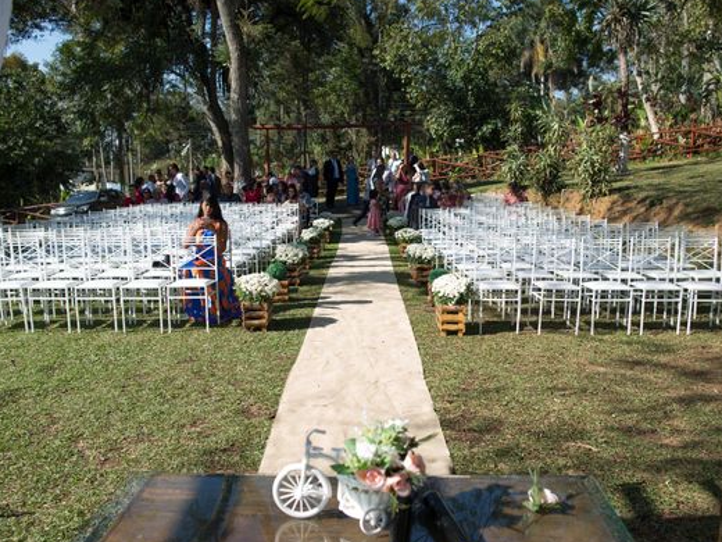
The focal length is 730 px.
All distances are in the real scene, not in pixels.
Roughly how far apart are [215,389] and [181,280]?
3.34 metres

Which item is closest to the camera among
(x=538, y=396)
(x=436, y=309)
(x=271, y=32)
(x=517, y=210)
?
(x=538, y=396)

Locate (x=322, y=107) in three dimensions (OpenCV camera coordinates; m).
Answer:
(-2.27, -9.76, 44.01)

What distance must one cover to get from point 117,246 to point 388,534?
35.2 feet

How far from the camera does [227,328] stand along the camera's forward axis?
10.2 meters

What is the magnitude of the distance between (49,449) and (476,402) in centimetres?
365

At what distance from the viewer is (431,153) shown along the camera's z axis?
131 feet

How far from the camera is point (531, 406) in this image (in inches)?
258

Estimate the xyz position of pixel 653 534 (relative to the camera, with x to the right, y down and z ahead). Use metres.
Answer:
(1.73, 1.56, 4.21)

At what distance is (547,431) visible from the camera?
5925mm

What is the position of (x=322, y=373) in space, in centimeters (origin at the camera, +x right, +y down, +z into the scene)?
(-41, 109, 776)

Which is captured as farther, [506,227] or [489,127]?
[489,127]

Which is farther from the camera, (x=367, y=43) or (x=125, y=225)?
(x=367, y=43)

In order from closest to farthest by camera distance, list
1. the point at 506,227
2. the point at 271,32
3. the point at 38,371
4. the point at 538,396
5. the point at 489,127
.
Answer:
the point at 538,396, the point at 38,371, the point at 506,227, the point at 271,32, the point at 489,127

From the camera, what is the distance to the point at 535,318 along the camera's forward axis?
10.6 m

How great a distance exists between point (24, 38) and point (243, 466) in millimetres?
26366

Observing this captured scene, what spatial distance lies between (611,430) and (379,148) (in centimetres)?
2874

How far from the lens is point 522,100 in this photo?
3585cm

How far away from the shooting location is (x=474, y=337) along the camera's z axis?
9.43m

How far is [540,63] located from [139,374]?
6532cm

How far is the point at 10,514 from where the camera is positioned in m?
4.72

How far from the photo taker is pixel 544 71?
67.8 metres
